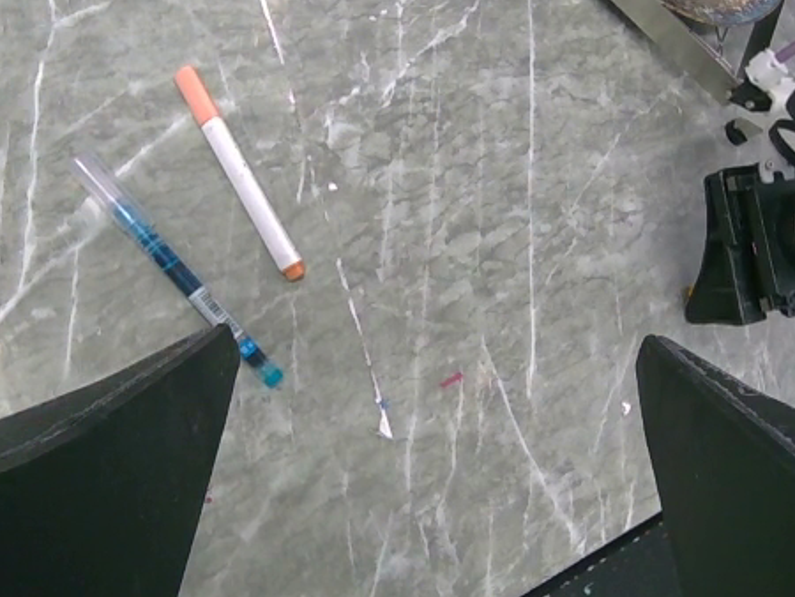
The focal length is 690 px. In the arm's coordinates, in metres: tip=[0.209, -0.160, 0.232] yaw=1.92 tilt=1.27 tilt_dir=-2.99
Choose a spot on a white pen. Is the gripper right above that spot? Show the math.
White pen: at (239, 172)
Where the gripper would land: (204, 428)
Offset right in the image ≈ -0.003 m
Offset up in the image ≈ 0.130 m
Image right, in the arm's axes = (cos(yaw), sin(yaw)) = (cos(1.92), sin(1.92)) = (-0.342, 0.940)
Image up, in the arm's axes = (-sin(yaw), cos(yaw)) = (-0.940, -0.342)
Move = offset right × image right + offset up × image up = -0.003 × (-0.342, 0.940) + 0.130 × (-0.940, -0.342) = (-0.121, -0.047) m
Target = tip + move = (0.209, -0.160) + (-0.121, -0.047) = (0.088, -0.207) m
Length of the move = √((-0.121)² + (-0.047)²) = 0.130 m
Lined up (within 0.02 m)? 0.130 ≥ 0.02, so no
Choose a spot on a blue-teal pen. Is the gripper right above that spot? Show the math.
Blue-teal pen: at (175, 267)
Where the gripper would land: (204, 428)
Offset right in the image ≈ -0.025 m
Offset up in the image ≈ 0.074 m
Image right, in the arm's axes = (cos(yaw), sin(yaw)) = (cos(1.92), sin(1.92)) = (-0.342, 0.940)
Image up, in the arm's axes = (-sin(yaw), cos(yaw)) = (-0.940, -0.342)
Move = offset right × image right + offset up × image up = -0.025 × (-0.342, 0.940) + 0.074 × (-0.940, -0.342) = (-0.061, -0.049) m
Target = tip + move = (0.209, -0.160) + (-0.061, -0.049) = (0.148, -0.209) m
Length of the move = √((-0.061)² + (-0.049)²) = 0.078 m
Lined up (within 0.02 m)? 0.078 ≥ 0.02, so no
